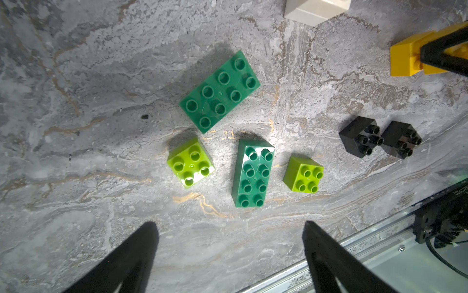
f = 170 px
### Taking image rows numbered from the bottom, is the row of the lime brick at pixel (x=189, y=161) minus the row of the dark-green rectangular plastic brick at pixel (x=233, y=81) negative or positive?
negative

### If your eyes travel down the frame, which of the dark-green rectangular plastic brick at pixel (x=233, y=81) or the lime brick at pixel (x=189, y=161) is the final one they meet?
the lime brick

